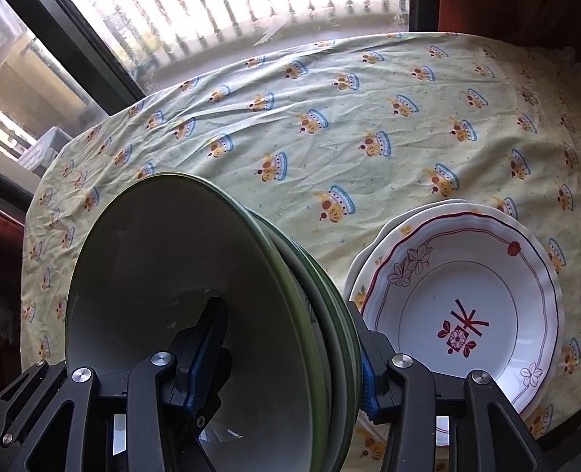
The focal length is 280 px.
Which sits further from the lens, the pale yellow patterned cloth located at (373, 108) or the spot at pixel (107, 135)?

I think the spot at pixel (107, 135).

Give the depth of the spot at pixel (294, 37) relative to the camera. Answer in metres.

It's roughly 0.525m from the lens.

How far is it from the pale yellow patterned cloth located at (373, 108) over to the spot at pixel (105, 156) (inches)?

Close to 16.8in.

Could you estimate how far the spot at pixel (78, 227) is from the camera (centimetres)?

I'd estimate 34.2cm.

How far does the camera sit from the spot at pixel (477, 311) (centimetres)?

Its depth is about 18.3cm.

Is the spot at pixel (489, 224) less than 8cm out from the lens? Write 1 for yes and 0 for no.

0

